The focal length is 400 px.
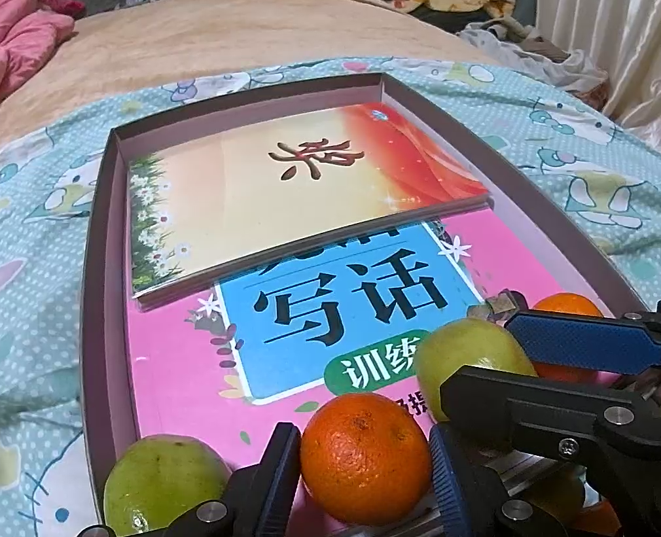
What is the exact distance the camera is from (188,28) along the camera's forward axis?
0.65 m

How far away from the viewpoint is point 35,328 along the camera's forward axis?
0.504ft

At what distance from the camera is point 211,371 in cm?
15.7

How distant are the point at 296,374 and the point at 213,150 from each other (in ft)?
0.58

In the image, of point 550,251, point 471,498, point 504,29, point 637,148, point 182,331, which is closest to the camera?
point 471,498

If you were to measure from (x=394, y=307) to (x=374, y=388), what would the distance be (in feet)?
0.14

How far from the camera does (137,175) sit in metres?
0.25

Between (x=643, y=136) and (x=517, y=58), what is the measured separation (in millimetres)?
503

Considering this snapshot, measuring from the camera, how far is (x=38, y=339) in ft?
0.49

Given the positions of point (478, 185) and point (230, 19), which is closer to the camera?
point (478, 185)

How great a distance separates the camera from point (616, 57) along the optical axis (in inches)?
42.42

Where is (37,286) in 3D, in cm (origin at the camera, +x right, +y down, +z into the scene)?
(-16.7, 0.2, 18.6)

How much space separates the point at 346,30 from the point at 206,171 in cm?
48.5

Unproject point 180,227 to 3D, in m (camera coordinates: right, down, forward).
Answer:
(-0.080, -0.023, 0.206)

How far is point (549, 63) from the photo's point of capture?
102.8 cm

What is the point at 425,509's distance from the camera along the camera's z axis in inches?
4.18

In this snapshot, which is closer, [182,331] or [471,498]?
[471,498]

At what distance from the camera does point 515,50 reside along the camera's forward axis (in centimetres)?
112.4

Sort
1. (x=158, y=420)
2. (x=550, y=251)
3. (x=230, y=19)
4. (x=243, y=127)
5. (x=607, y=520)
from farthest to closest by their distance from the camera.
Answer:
(x=230, y=19)
(x=243, y=127)
(x=550, y=251)
(x=158, y=420)
(x=607, y=520)

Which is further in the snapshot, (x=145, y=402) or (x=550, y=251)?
(x=550, y=251)

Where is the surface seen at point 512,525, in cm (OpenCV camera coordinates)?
(3.5, 4.9, 6.1)

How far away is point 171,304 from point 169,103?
0.25 m

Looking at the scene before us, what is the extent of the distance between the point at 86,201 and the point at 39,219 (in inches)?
1.47
